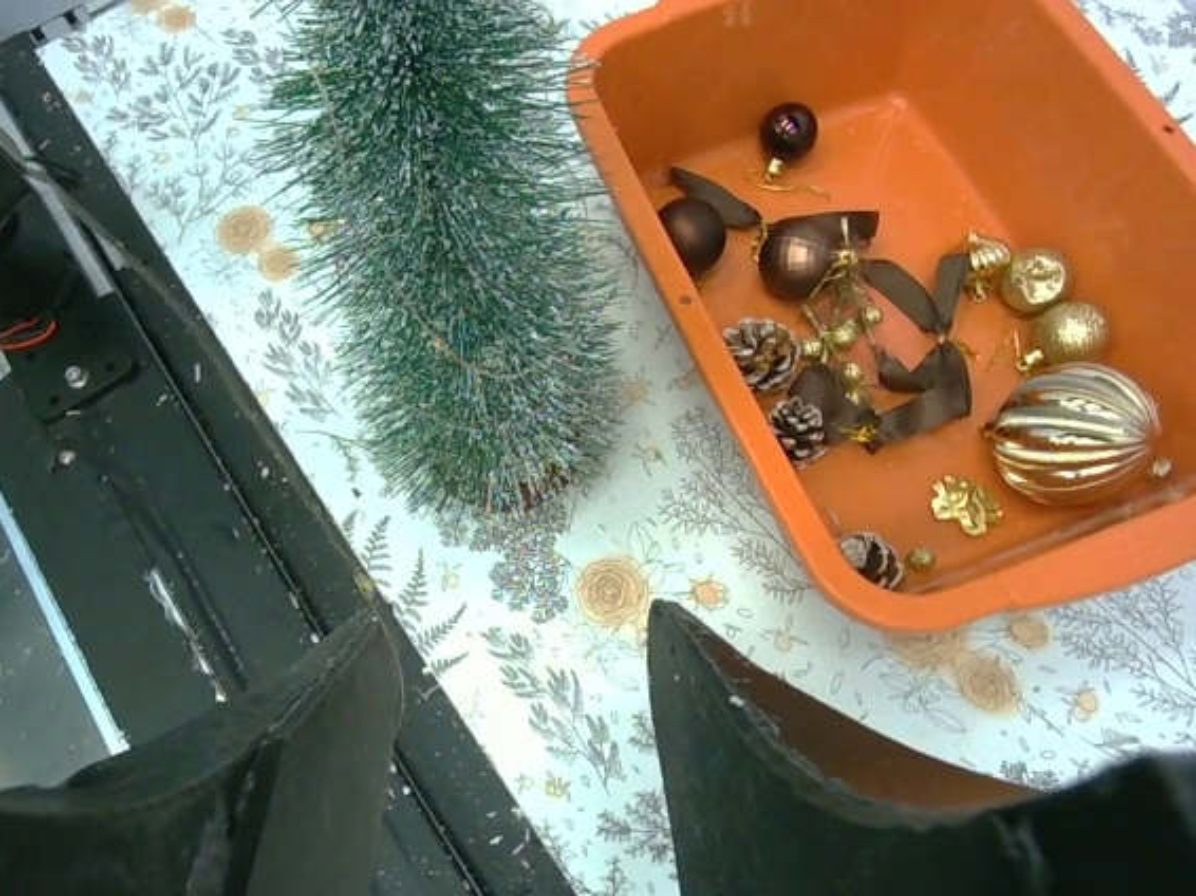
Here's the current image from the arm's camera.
Question: Suppose someone mistakenly exchanged the positions of the dark red bauble near (789, 127) and the tree. Would the dark red bauble near (789, 127) end up on the left or right of the tree from this camera's view?
Answer: left

Question: Assuming the lens faces south, is the small dark bauble near (696, 227) west or east of the tree?
Answer: west

Question: In a top-bottom mirrored copy of this photo, which side shows the dark red bauble near (789, 127), right or left?
Answer: right

Question: Towing the tree and the dark red bauble near (789, 127) away from the lens together, is the dark red bauble near (789, 127) the trailing one?
Answer: no

Question: Of the statements the dark red bauble near (789, 127) is nearer or the tree is nearer, regarding closeness to the lens, which one holds?
Answer: the tree is nearer

